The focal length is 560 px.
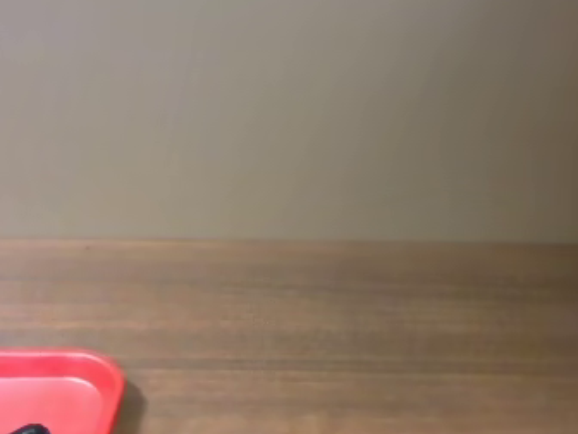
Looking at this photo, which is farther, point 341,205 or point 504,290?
point 341,205

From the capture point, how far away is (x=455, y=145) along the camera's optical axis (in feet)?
2.001

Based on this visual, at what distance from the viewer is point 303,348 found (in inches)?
17.32

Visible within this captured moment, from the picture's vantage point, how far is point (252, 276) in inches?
21.65

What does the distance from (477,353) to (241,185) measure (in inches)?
11.97

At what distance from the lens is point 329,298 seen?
51.6cm

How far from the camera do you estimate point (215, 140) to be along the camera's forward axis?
0.594 metres

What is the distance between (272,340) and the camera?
449mm

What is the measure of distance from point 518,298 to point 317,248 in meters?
0.217

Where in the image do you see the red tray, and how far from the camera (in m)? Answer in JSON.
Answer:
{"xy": [21, 390], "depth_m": 0.379}

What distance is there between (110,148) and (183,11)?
157 mm

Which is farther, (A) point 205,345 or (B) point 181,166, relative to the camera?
(B) point 181,166

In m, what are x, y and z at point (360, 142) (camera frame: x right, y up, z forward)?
(0.078, 0.080, 0.604)

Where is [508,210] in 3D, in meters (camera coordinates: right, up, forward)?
(0.259, 0.007, 0.643)

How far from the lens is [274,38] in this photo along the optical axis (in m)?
0.560

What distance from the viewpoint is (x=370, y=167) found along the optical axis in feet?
2.017

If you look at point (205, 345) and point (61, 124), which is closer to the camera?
point (205, 345)

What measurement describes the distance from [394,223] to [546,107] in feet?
0.682
